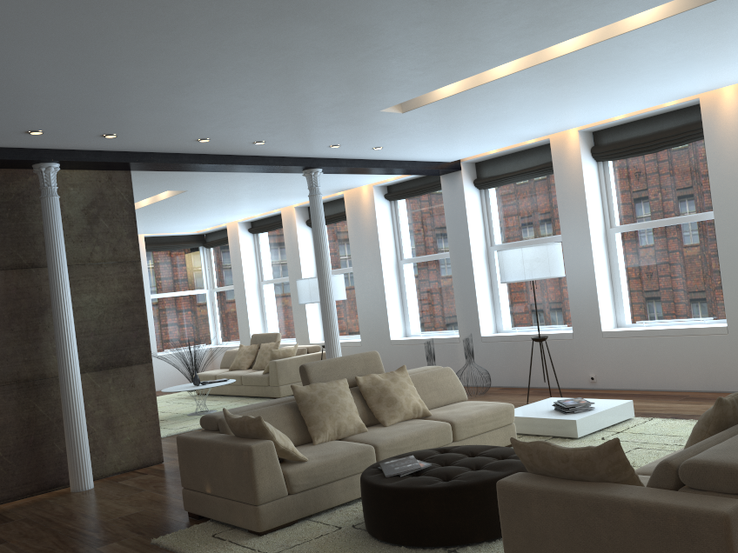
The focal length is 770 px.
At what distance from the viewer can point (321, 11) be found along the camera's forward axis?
13.8 ft

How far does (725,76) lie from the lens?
687 cm

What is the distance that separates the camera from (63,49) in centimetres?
435

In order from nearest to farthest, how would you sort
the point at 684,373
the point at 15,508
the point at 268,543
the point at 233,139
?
the point at 268,543 < the point at 15,508 < the point at 233,139 < the point at 684,373

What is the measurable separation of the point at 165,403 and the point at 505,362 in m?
5.69

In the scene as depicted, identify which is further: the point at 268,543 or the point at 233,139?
the point at 233,139

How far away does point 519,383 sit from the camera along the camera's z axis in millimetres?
9755

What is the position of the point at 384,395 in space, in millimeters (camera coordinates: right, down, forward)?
(121, 941, 6107)

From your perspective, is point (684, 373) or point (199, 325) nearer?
point (684, 373)

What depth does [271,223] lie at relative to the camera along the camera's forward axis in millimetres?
14153

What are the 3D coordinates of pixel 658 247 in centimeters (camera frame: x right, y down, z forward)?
(323, -33, 855)

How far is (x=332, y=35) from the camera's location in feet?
15.2

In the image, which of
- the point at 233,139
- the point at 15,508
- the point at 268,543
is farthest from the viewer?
the point at 233,139

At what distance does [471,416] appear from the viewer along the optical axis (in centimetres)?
611

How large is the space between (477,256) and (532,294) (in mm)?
895

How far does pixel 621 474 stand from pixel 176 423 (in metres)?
7.91

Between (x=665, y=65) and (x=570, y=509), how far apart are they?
4493 mm

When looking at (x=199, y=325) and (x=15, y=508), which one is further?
(x=199, y=325)

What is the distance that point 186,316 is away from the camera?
15707 mm

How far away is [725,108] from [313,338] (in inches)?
301

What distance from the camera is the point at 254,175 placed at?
937 cm

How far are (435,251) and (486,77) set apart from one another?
518 cm

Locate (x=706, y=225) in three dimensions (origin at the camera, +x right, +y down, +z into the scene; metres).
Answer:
(3.58, -0.54, 8.12)
